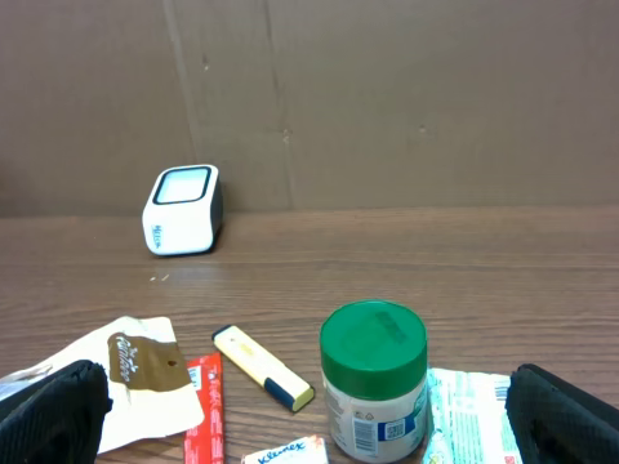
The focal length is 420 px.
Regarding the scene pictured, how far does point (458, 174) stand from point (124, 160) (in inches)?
20.55

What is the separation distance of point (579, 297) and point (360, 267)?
218mm

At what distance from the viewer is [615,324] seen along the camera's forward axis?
13.98 inches

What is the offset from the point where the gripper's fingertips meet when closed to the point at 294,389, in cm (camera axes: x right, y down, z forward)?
(-1.1, 8.2, 21.4)

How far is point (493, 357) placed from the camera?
337 mm

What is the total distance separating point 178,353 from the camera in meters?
0.375

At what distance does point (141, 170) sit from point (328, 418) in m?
0.548

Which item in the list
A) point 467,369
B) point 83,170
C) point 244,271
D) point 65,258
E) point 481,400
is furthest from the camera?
point 83,170

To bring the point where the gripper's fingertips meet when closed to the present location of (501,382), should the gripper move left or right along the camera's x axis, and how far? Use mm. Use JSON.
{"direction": "right", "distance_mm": 140}

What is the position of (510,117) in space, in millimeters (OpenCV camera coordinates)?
(260, -148, 539)

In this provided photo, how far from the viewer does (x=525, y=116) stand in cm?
53.4

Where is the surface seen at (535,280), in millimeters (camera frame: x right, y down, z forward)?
(231, 49, 424)

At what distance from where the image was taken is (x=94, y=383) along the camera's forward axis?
0.297ft

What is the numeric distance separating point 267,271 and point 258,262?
2.7 cm

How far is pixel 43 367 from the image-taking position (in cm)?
35.2

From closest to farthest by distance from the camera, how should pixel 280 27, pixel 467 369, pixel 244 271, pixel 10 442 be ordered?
pixel 10 442 < pixel 467 369 < pixel 244 271 < pixel 280 27

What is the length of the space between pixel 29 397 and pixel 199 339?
0.336 metres

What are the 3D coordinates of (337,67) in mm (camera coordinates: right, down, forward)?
(37, -218, 554)

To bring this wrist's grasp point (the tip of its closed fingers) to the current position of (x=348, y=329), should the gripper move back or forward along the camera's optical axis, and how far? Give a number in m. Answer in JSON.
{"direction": "forward", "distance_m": 0.164}

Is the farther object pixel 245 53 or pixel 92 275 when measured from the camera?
pixel 245 53

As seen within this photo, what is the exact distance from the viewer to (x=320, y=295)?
0.441 meters

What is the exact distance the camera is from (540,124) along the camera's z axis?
535 mm

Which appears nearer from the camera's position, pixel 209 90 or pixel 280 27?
pixel 280 27

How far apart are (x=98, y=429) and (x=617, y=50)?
62.0 cm

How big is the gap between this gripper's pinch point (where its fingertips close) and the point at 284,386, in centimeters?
23.2

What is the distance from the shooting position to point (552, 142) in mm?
541

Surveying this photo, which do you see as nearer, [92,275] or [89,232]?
[92,275]
